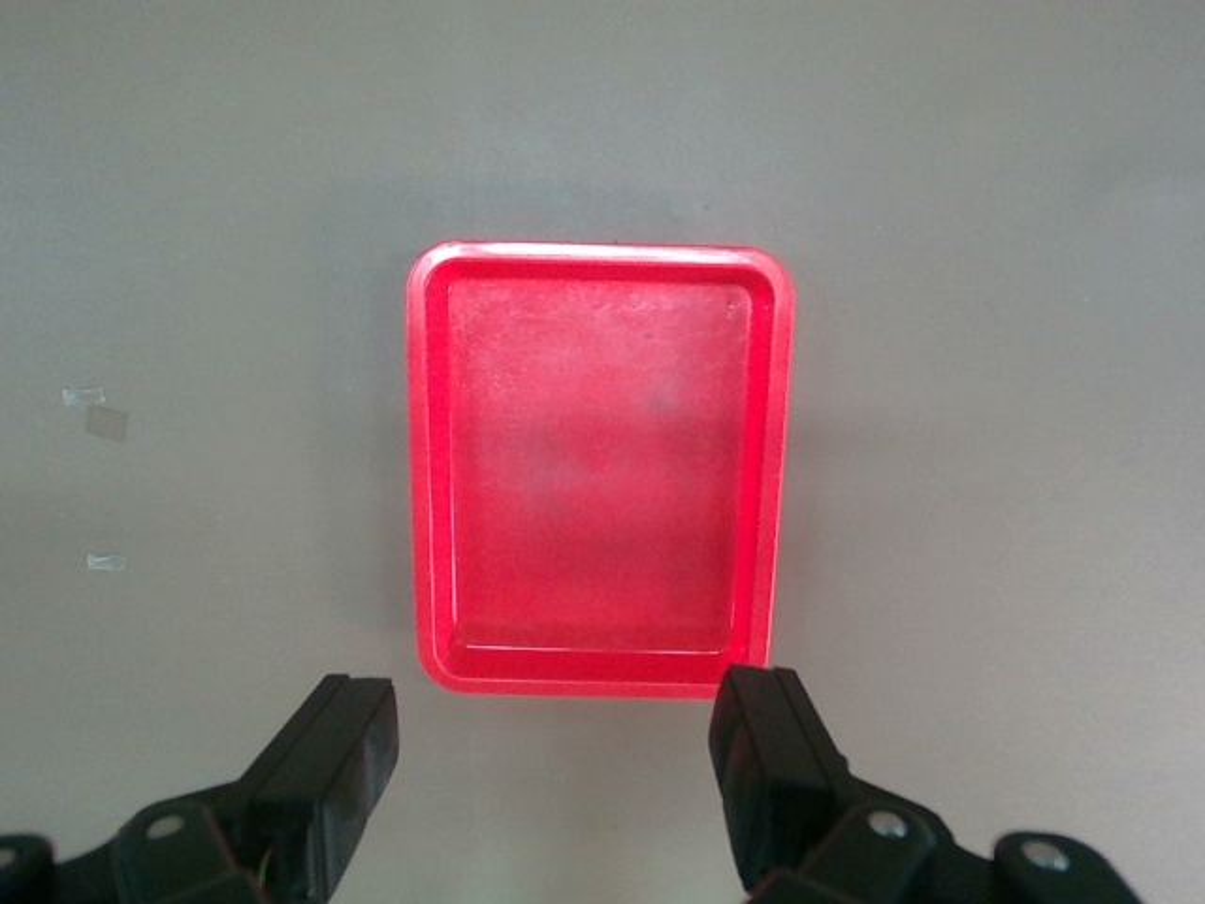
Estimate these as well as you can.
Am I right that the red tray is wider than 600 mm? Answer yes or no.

No

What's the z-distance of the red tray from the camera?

535 mm from the camera.

